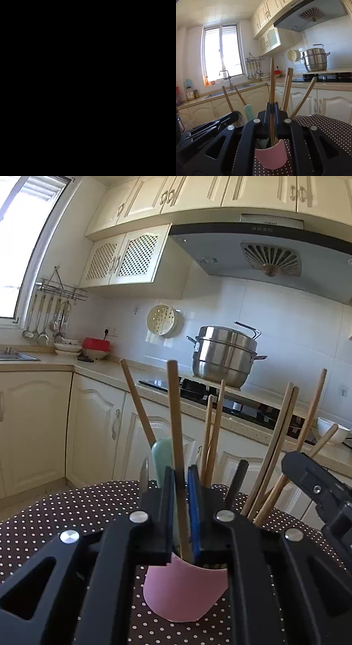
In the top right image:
Which is farther out, the surface at [303, 32] or the surface at [272, 113]? The surface at [303, 32]
Does the surface at [230, 40] fall at a range of less than 30 inches from the camera? Nope
Please give distance of the surface at [235, 20] from the surface at [303, 32]. 62.4 inches
What's the distance from my viewpoint to the surface at [298, 68]? 52.9 inches
Depth ordering question: the surface at [235, 20] in front of the surface at [205, 117] relative to the camera? Nope
Range to the surface at [207, 104]? 35.4 inches
Work out how far the surface at [298, 68] is from the surface at [205, 117]. 65.6 inches
